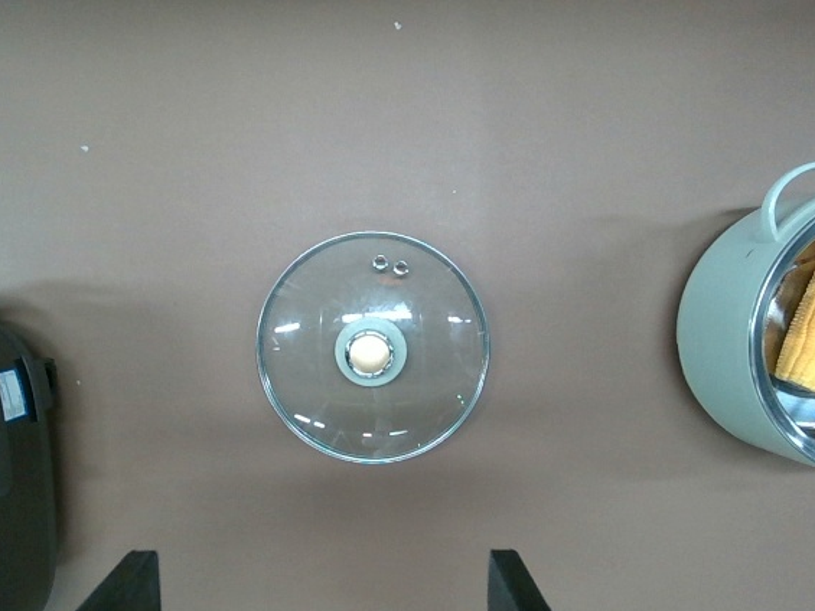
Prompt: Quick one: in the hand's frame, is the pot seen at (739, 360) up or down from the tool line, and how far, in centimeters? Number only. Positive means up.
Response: +2.9

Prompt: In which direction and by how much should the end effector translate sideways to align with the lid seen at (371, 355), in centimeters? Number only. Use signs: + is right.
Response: +1.9

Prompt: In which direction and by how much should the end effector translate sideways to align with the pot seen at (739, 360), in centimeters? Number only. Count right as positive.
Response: +31.9

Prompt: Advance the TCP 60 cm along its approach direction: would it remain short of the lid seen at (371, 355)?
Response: No

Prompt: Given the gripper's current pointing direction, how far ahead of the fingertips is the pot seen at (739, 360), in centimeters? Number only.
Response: 29.4

